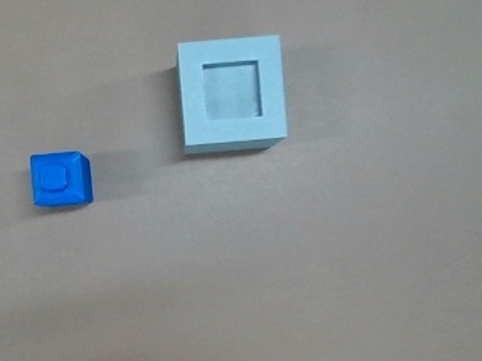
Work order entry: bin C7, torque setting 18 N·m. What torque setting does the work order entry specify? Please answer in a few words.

18 N·m

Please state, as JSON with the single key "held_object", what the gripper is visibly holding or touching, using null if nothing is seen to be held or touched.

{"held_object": null}

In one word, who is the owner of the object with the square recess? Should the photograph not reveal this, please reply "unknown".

Unknown

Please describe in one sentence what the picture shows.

The picture shows a light blue box-like object with a square recess in its top and a smaller, darker blue block with a raised top, both resting on a plain greyish surface.

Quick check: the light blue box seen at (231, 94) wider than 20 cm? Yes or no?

no

